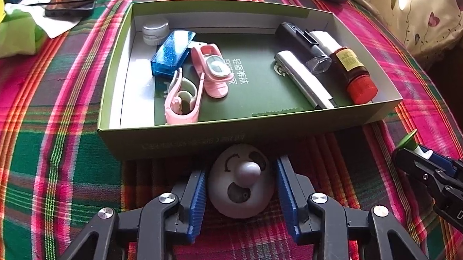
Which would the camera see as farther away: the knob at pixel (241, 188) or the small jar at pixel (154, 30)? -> The small jar is the farther one.
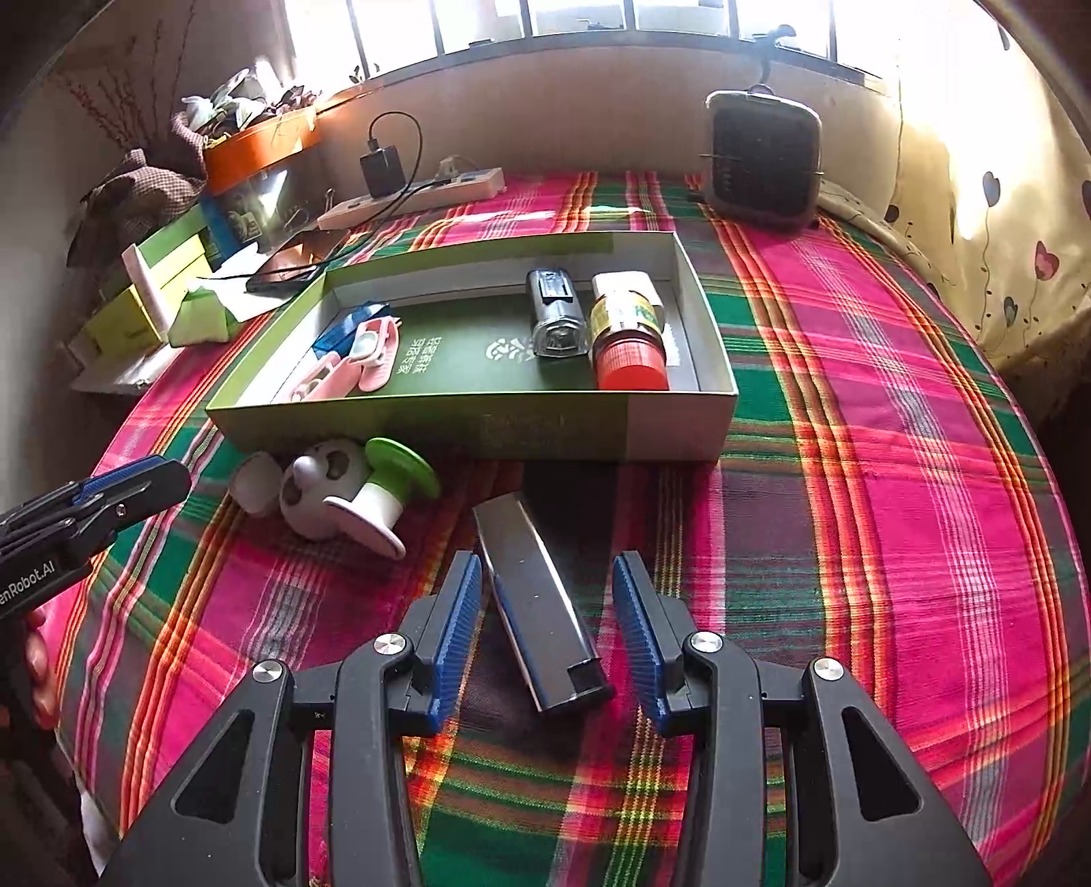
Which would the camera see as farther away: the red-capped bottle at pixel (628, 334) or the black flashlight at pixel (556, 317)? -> The black flashlight is the farther one.
